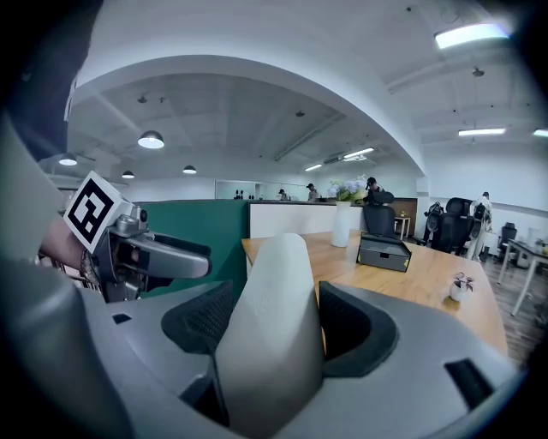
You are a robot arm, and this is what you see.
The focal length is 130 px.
Operator: Find a black box and give the pixel.
Robot: 383,251
Operator: how much further back is the point at 306,161 compared to the green partition at pixel 192,227
Robot: Depth difference is 5.58 m.
Operator: Measure how far the point at 312,134 and the point at 269,244 are from each other.
Robot: Somewhere around 4.88 m.
Operator: How far are the white vase at pixel 342,225 and the point at 185,121 from each other?
Robot: My estimate is 4.95 m.
